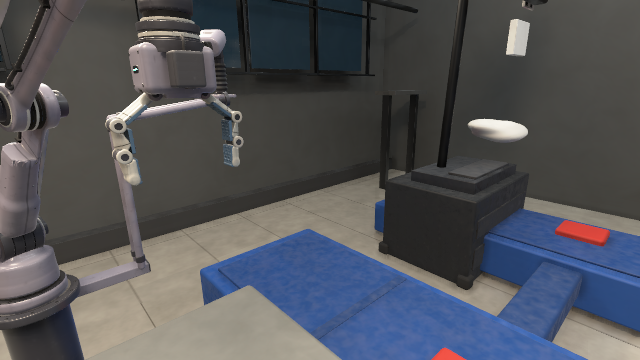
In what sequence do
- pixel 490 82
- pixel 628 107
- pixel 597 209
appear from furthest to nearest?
pixel 490 82, pixel 597 209, pixel 628 107

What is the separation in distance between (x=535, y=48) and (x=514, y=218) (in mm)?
2249

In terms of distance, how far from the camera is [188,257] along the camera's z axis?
2.655 metres

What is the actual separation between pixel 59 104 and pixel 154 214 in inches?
110.56

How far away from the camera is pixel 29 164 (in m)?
0.561

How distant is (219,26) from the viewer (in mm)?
3023

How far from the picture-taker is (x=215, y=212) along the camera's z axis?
3.379 m

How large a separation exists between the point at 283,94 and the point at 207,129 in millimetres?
1041

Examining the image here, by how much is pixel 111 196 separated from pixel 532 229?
3417mm

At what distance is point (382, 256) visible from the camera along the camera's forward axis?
2.631 meters

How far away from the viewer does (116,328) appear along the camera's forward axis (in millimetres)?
1882

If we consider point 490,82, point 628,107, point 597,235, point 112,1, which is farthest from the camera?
point 490,82

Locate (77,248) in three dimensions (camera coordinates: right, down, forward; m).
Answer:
(-1.941, 0.548, 2.625)

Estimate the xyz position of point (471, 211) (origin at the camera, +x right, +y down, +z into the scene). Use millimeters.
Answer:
(954, 198, 2065)

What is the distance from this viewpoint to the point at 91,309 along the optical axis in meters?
2.046

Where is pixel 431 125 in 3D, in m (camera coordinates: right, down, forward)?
(1.594, -0.779, 4.688)

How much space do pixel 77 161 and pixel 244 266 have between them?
6.254 feet

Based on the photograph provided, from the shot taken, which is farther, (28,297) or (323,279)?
(323,279)

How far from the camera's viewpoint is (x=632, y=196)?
324.5 cm

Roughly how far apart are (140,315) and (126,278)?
1415mm

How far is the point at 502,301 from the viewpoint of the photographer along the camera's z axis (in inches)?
81.51

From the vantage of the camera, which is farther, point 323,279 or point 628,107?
point 628,107

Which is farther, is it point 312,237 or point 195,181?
point 195,181
